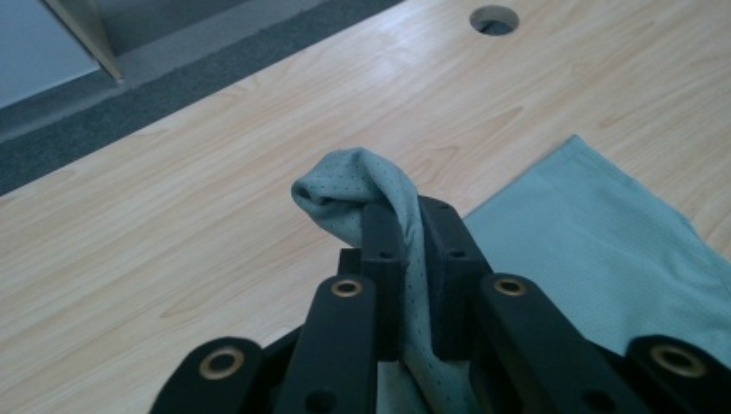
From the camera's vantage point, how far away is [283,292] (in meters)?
0.26

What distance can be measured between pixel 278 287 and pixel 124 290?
114mm

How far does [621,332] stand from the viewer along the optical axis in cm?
23.0

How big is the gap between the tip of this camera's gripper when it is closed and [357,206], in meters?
0.03

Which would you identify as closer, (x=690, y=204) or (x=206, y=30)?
(x=690, y=204)

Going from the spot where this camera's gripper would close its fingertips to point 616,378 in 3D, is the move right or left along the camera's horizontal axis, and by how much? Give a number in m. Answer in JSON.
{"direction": "right", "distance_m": 0.025}

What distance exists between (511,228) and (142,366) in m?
0.27

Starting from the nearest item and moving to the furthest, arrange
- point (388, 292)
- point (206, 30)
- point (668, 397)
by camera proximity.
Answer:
point (668, 397), point (388, 292), point (206, 30)

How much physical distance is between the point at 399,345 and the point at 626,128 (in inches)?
12.42

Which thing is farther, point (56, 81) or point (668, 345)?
point (56, 81)

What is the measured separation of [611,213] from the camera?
0.878 feet

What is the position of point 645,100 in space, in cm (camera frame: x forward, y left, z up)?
(31.5, -23.7, 9.0)

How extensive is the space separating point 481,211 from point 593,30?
0.24 meters

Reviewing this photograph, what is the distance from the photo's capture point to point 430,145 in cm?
31.0

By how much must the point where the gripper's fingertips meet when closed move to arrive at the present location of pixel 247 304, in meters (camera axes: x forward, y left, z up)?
(0.144, 0.091, -0.060)

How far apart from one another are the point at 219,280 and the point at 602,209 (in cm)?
28.1

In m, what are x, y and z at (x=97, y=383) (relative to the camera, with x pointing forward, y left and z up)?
(0.240, 0.174, -0.114)

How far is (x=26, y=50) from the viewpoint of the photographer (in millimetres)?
1066

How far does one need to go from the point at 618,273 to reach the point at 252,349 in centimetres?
26.4

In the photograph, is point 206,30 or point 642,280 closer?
point 642,280

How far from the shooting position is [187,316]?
0.844 feet

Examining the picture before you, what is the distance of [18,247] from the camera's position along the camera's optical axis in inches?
11.62

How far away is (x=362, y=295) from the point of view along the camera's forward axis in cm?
7.1

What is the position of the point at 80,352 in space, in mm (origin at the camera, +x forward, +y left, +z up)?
(251, 193, -98)

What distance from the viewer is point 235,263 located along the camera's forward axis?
0.27 metres

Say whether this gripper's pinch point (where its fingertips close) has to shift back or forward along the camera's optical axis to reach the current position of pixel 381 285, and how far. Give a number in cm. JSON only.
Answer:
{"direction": "back", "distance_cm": 3.3}

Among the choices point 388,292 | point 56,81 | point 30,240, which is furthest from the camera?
point 56,81
